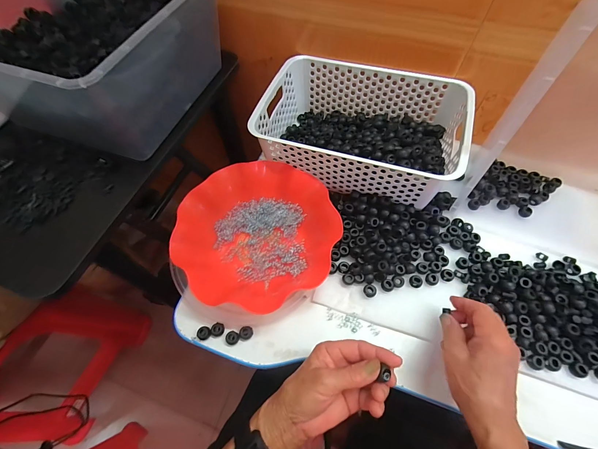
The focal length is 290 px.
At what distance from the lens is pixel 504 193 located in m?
0.470

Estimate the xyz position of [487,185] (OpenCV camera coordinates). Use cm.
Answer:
(30.3, -6.3, 46.2)

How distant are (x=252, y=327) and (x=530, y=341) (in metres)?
0.359

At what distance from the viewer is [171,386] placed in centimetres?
105.6

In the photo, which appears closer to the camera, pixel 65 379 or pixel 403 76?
pixel 403 76

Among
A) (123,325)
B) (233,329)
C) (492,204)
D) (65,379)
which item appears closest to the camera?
(233,329)

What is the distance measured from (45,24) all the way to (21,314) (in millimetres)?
531

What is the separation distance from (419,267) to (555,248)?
21.8 centimetres

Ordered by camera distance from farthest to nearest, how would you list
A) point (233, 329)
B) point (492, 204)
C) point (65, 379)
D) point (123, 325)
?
point (65, 379) > point (123, 325) > point (492, 204) > point (233, 329)

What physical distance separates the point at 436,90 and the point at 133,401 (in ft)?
4.113

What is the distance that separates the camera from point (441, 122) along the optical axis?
1.646 feet

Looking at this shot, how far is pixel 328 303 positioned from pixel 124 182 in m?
0.330

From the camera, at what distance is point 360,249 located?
1.381 feet

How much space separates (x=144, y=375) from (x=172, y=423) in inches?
8.61

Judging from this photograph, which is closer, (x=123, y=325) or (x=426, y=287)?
(x=426, y=287)

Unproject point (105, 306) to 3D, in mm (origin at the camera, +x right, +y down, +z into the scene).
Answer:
(-601, 254, 887)

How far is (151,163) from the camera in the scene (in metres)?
0.414

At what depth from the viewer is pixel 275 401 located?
0.312 meters

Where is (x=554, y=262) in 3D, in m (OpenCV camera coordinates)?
(0.374, 0.056, 0.420)

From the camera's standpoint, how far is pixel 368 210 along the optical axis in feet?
1.468

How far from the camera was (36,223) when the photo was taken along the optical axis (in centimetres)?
36.8

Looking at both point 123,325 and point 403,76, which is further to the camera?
point 123,325

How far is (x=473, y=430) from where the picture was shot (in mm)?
271
